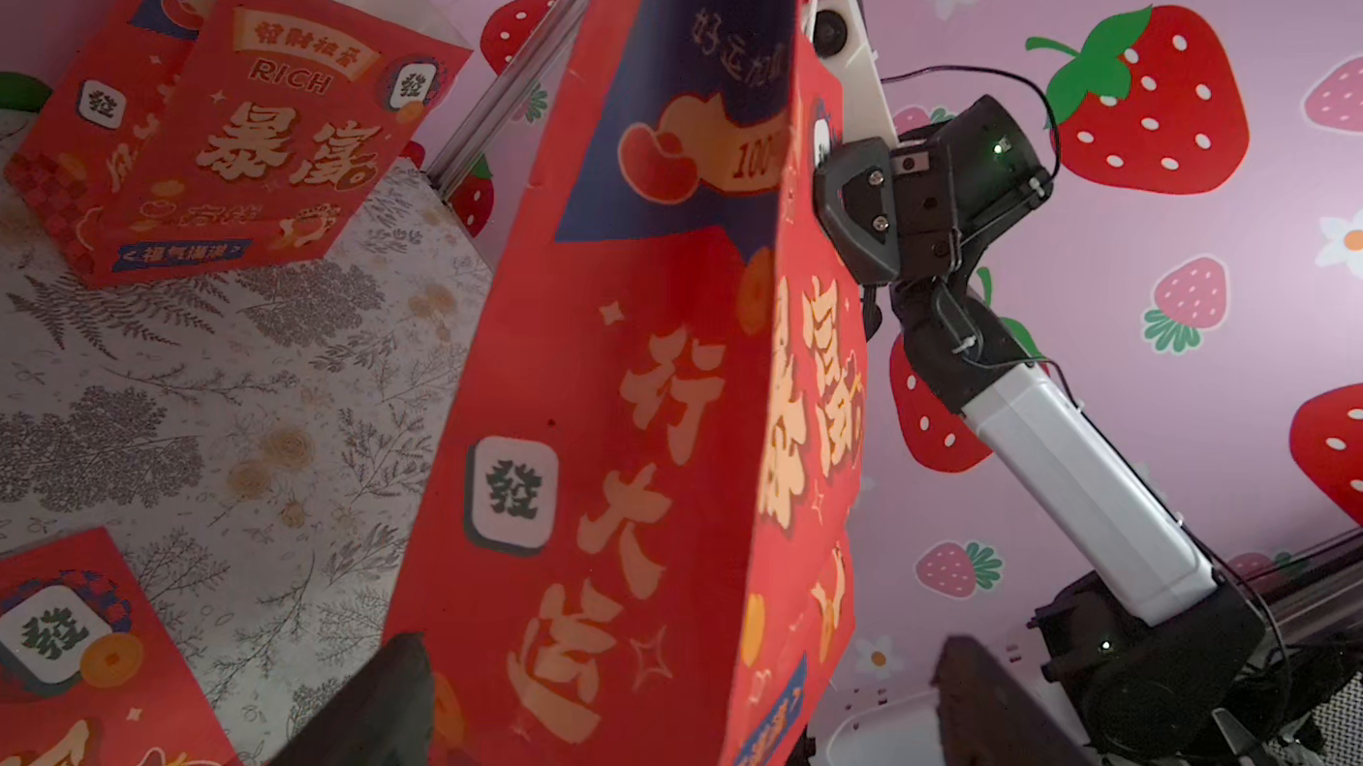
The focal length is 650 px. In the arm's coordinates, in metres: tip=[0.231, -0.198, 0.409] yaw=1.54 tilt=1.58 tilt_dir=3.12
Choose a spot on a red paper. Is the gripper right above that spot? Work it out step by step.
Red paper: pixel (5, 717)
Where the gripper would land: below the picture
Gap right in the picture ≈ -0.104 m
Gap up in the picture ≈ 0.134 m
Picture right, in the arm's axes = (cos(yaw), sin(yaw)) = (cos(1.54), sin(1.54)) = (0.031, 1.000)
Picture up, in the arm's axes = (-sin(yaw), cos(yaw)) = (-1.000, 0.031)
Move = gap right × picture right + gap up × picture up = -0.104 × (0.031, 1.000) + 0.134 × (-1.000, 0.031) = (-0.137, -0.100) m
Target = tip + move = (0.231, -0.198) + (-0.137, -0.100) = (0.094, -0.298) m
Distance to move = √((-0.137)² + (-0.100)²) = 0.170 m
Lined up (within 0.02 m)? 0.170 ≥ 0.02, so no
